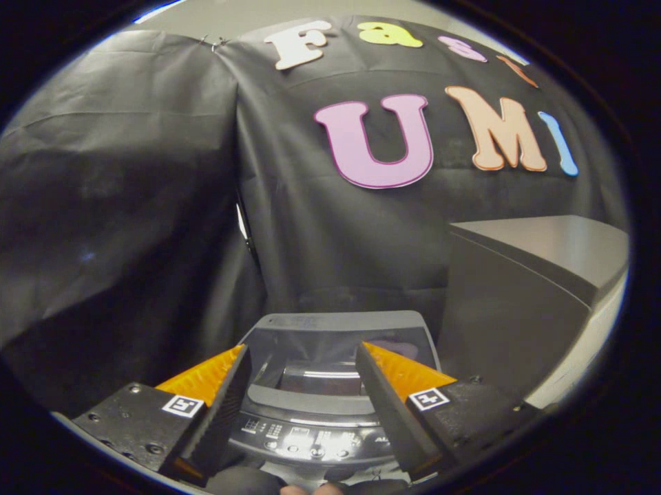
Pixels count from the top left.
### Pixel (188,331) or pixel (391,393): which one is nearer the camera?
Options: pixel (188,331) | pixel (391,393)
pixel (391,393)

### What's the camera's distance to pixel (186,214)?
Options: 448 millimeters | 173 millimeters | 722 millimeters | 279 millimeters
279 millimeters

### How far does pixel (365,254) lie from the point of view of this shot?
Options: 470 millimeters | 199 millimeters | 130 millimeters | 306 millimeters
306 millimeters

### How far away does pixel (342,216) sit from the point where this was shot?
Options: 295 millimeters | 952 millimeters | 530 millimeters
295 millimeters

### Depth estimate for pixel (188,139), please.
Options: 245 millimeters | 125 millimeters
245 millimeters

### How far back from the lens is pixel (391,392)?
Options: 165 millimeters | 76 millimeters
76 millimeters

